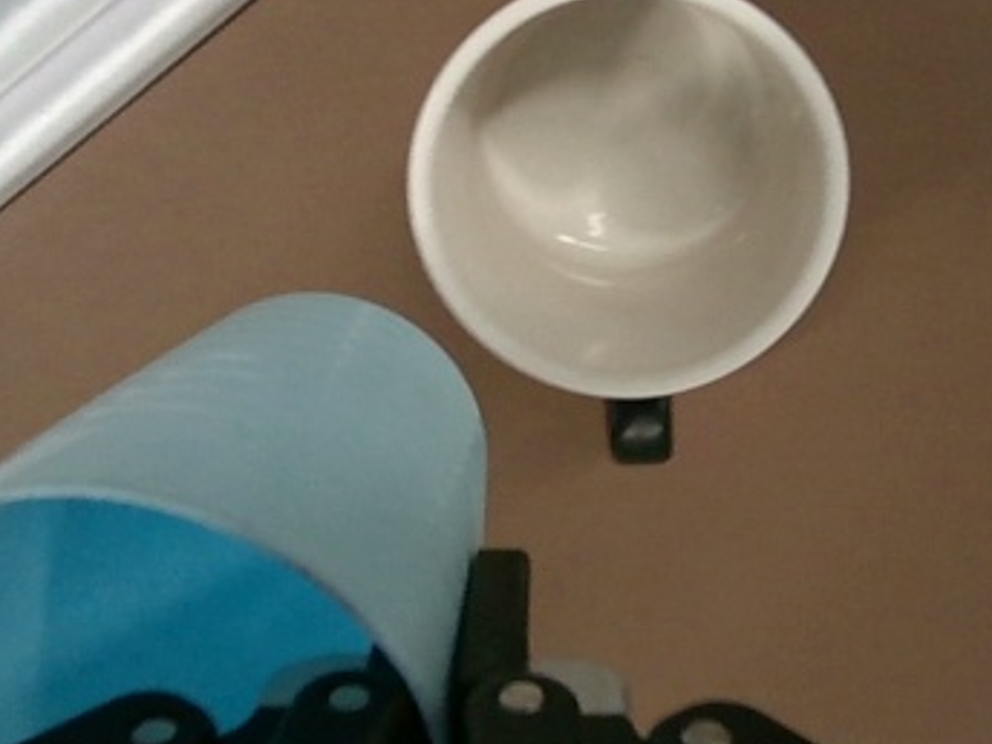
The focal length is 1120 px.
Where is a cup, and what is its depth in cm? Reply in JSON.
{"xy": [630, 174], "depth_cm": 32.5}
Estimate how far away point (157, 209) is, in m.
0.340
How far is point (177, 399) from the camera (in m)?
0.140
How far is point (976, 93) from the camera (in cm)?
31.3
